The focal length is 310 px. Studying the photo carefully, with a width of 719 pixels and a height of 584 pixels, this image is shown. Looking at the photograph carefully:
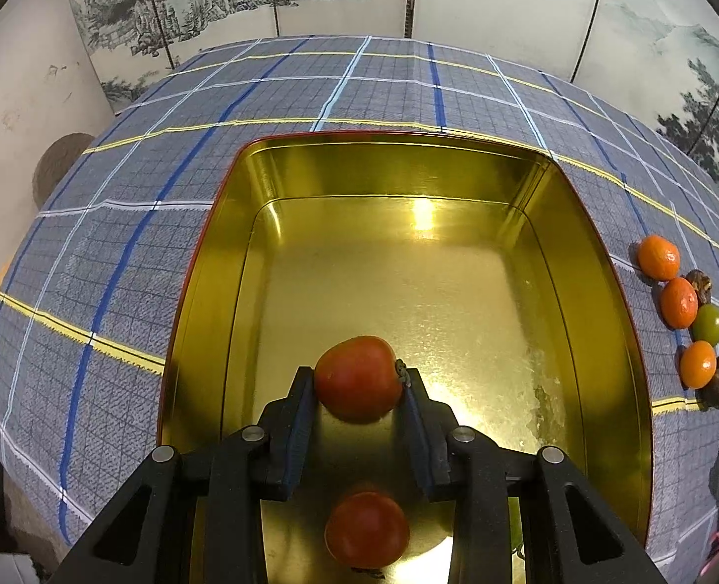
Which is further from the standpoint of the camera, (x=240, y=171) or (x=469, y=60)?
(x=469, y=60)

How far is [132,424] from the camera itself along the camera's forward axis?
114 millimetres

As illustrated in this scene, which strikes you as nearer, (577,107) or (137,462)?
(137,462)

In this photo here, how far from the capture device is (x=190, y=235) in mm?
170

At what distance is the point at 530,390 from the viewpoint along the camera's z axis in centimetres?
12.6

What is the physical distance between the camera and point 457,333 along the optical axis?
14.1cm

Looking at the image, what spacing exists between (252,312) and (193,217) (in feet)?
0.29

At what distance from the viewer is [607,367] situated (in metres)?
0.10

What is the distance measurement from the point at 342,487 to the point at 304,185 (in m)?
0.16

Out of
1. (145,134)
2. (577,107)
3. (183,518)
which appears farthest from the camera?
(577,107)

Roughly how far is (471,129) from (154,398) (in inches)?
11.97

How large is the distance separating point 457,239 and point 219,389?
146 millimetres

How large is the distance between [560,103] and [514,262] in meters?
0.34

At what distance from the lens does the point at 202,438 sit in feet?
0.32

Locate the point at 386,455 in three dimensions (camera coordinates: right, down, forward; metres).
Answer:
(0.011, 0.069, 0.114)

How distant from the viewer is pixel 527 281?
155 millimetres

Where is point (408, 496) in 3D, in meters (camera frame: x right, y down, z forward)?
(0.021, 0.085, 0.105)

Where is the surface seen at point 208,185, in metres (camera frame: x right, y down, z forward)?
(-0.109, -0.078, 0.192)

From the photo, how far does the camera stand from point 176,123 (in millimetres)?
247

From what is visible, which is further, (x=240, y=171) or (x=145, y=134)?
(x=145, y=134)

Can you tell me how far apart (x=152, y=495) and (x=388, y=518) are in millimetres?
74

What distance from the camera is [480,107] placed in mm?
254

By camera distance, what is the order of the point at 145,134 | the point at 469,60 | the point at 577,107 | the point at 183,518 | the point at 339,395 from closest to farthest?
the point at 183,518 → the point at 339,395 → the point at 145,134 → the point at 577,107 → the point at 469,60
